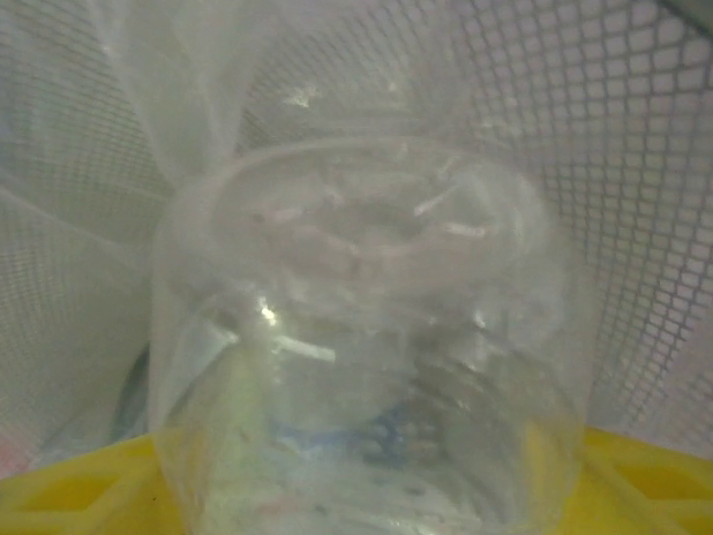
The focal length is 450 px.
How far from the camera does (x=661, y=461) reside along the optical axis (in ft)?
0.23

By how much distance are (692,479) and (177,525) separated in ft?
0.28

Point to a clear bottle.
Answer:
(365, 337)

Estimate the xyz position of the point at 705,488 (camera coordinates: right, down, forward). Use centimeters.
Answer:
(5.0, 3.1, 6.3)

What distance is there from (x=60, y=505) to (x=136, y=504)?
15 mm

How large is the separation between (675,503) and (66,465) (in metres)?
0.09

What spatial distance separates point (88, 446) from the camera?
0.811 feet

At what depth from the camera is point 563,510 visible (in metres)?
0.07

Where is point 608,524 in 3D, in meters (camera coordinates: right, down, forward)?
(0.035, 0.036, 0.062)

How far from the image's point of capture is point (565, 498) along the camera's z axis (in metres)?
0.07

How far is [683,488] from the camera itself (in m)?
0.07

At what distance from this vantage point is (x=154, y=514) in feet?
0.23

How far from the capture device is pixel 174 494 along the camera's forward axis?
79 mm

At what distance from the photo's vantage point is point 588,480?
0.220 ft
